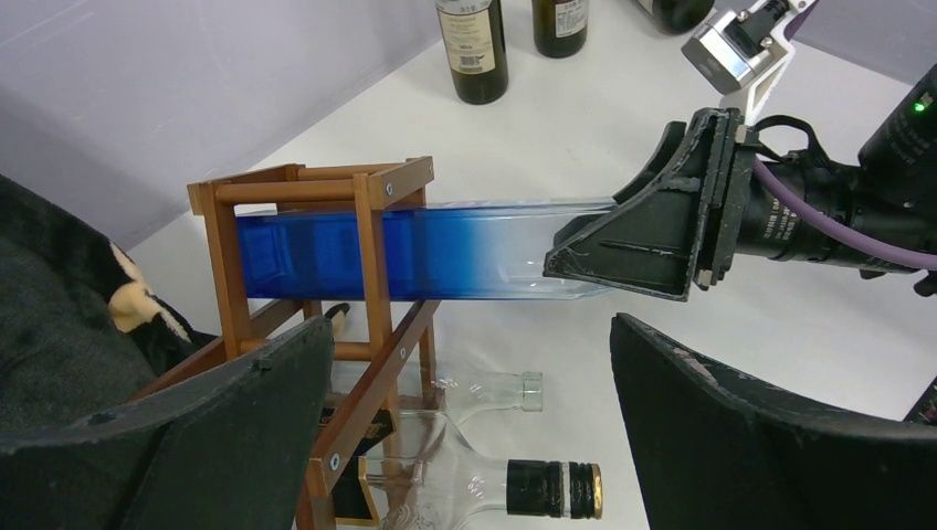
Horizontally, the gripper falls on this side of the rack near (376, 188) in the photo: right
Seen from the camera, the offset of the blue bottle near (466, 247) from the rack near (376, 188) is 5 cm right, 3 cm down and 4 cm forward.
